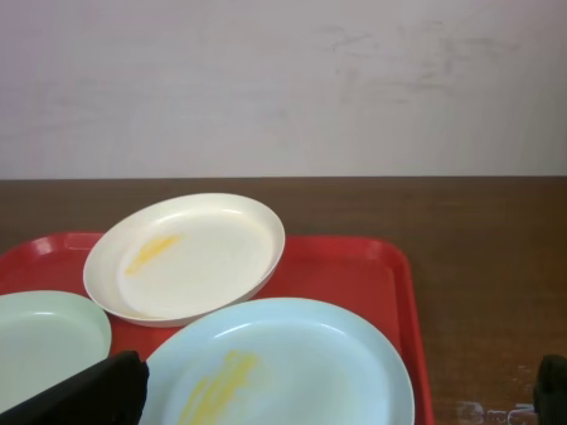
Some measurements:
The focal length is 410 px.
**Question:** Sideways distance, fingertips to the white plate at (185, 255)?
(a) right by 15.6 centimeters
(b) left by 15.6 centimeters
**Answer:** (b) left by 15.6 centimeters

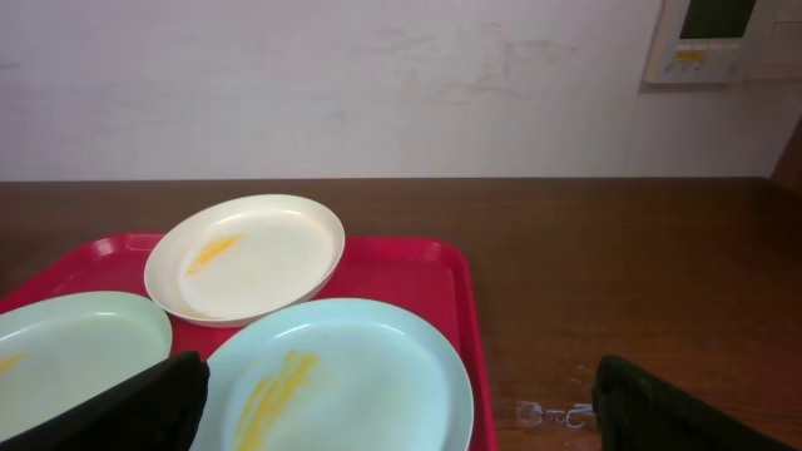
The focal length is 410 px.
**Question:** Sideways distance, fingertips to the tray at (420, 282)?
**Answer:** Right by 2.0 centimeters

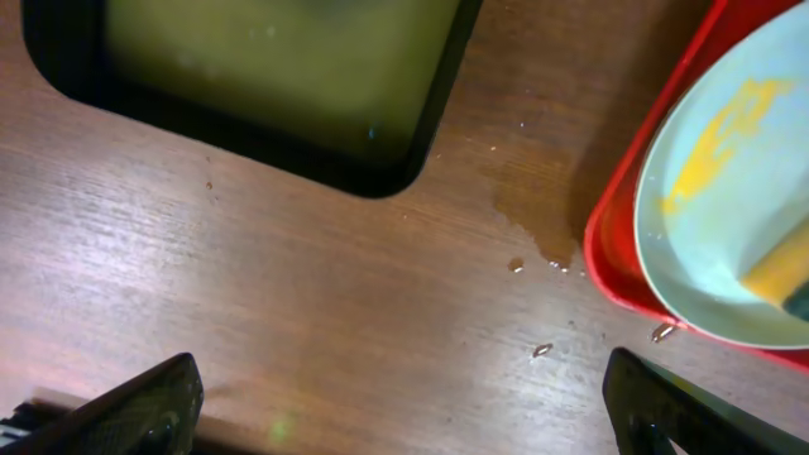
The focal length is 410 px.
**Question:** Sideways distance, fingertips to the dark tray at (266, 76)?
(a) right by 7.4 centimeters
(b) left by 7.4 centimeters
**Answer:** (b) left by 7.4 centimeters

